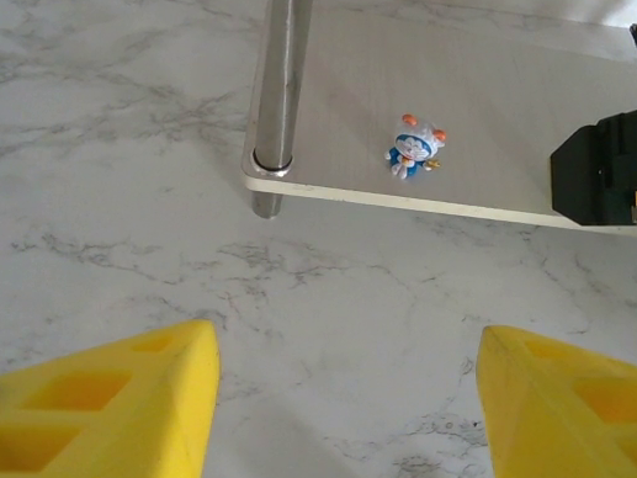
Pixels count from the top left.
[request] Suppose someone pokes the whitish-blue figurine so it slides right in the picture; does it go away from the centre or toward the centre of the frame?
[reply] away from the centre
[request] If the gripper must move toward the whitish-blue figurine, should it shift left or right in the camera image?
[reply] right
